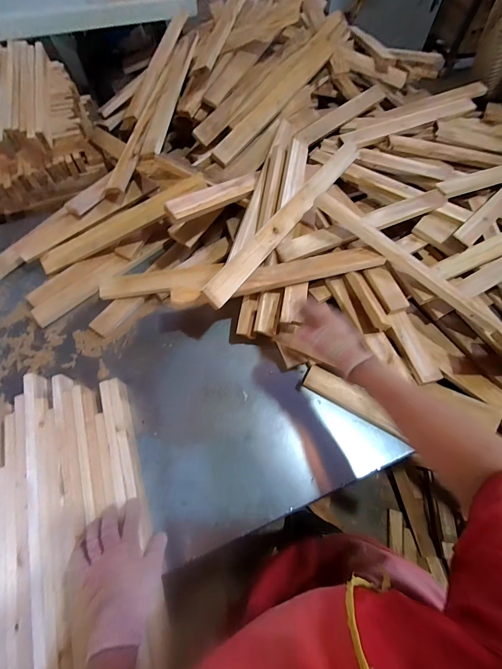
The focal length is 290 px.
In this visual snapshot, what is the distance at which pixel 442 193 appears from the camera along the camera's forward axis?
2.620ft

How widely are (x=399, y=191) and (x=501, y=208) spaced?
291 millimetres

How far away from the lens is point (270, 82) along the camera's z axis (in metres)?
0.870

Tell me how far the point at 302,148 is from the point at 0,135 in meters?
0.796

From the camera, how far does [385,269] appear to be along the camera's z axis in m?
0.685

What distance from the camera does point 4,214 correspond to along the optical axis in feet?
3.016

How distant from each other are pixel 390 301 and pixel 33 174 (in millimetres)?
1056

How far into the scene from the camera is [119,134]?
1093 mm

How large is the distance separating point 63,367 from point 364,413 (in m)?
0.694

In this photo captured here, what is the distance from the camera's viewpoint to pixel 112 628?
379 millimetres

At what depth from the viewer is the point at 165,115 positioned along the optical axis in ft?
2.758

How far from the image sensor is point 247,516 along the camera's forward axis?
0.546 meters

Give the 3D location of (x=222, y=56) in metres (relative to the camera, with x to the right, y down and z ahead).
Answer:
(-0.089, -0.852, 0.889)

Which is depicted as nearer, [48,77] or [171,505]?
[171,505]

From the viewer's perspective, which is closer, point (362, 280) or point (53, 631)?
point (53, 631)

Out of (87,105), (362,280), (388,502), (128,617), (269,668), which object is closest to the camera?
(269,668)

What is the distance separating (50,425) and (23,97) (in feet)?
3.104

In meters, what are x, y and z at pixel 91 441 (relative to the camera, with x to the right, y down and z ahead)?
(-0.313, 0.211, 0.559)

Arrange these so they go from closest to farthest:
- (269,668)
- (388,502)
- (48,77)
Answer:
(269,668), (48,77), (388,502)

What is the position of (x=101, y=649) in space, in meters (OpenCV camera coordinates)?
(-0.193, 0.407, 0.365)

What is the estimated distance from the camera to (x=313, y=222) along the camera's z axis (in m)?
0.736

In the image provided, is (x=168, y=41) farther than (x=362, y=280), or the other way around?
(x=168, y=41)

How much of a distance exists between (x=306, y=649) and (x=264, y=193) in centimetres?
77.9
